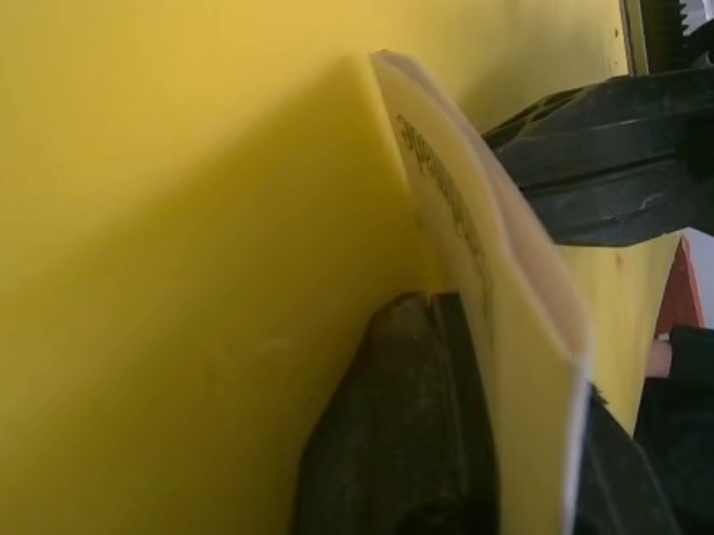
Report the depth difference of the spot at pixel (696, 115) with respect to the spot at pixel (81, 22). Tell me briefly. 5.4 cm behind.
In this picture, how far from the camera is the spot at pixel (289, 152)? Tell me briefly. It's about 8.1 cm away.
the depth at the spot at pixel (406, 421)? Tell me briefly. Somewhere near 6.4 cm.
